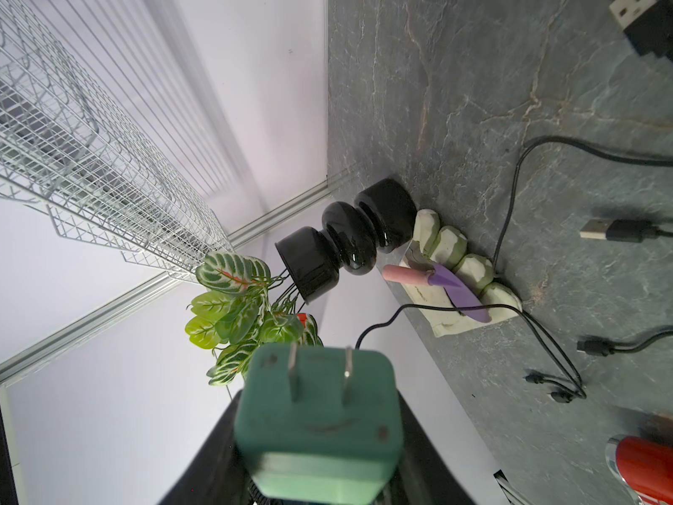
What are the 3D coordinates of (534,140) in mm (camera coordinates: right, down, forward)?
(129, -69, 196)

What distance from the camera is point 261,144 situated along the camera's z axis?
1.729 ft

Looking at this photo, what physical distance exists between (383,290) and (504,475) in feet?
1.380

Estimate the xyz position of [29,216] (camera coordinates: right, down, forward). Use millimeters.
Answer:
(-447, -48, 373)

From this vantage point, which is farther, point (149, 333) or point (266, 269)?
point (149, 333)

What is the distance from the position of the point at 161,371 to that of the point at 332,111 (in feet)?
2.257

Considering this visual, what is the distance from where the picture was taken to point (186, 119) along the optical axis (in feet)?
1.310

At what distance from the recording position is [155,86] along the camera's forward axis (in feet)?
1.111

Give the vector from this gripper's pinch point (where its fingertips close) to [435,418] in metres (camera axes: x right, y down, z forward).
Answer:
(0.220, 0.290, 0.553)

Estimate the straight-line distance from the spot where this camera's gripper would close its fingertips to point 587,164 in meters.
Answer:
0.196

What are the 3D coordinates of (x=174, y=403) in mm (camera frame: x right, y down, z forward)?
(-392, 339, 659)

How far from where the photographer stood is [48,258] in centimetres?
45.7

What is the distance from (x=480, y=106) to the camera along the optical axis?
0.714ft

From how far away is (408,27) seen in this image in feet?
0.790

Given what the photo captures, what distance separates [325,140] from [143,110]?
0.358m

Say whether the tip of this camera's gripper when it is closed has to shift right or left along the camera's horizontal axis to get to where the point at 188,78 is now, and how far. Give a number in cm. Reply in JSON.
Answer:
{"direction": "left", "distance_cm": 18.9}

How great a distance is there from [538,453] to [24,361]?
1083 millimetres

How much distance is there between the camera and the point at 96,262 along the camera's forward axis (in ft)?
1.750

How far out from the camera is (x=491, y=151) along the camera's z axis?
229 millimetres

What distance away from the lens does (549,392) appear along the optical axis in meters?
0.316

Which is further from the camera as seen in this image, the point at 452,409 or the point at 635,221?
the point at 452,409

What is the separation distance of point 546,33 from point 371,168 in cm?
28.5

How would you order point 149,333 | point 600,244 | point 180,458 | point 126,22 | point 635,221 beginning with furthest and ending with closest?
point 149,333 → point 180,458 → point 126,22 → point 600,244 → point 635,221

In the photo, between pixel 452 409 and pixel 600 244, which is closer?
pixel 600 244

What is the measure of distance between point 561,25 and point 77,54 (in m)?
0.418

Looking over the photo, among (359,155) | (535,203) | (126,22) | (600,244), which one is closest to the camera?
(600,244)

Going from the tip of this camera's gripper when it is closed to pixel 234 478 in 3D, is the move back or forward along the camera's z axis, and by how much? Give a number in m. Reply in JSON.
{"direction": "back", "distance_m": 0.027}
